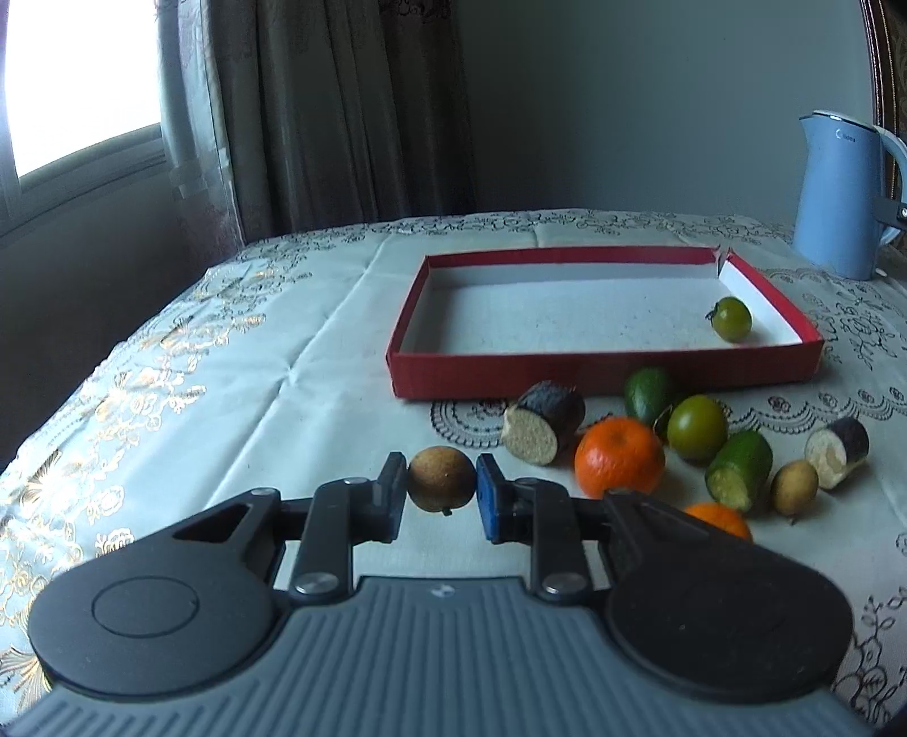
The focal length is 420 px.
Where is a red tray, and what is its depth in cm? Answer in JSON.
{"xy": [486, 323], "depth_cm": 34.4}
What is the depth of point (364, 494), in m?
0.102
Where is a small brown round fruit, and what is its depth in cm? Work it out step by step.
Location: (442, 474)
Opposite edges: (439, 511), (444, 446)
Size in pixels = √((444 - 439)² + (511 - 446)²) = 65 px
Physical size ≈ 2.1 cm
Depth = focal length · physical size / size in pixels = 420 · 2.1 / 65 = 13.6 cm
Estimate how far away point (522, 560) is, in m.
0.168
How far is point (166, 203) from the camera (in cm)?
69.5
